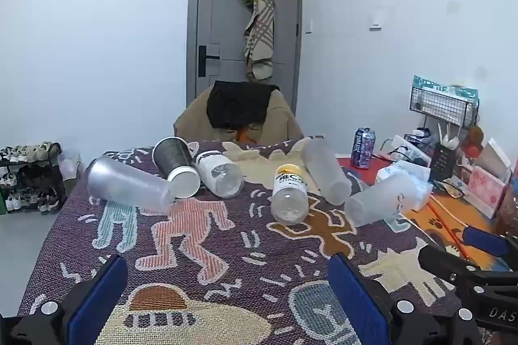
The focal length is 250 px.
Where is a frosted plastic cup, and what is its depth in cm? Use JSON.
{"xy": [115, 181], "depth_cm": 41.1}
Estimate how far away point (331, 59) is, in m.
1.41
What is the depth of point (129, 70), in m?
1.56
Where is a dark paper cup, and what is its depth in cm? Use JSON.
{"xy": [171, 153], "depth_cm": 50.1}
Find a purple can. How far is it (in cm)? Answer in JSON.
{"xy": [364, 137], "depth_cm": 62.4}
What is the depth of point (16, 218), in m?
1.50
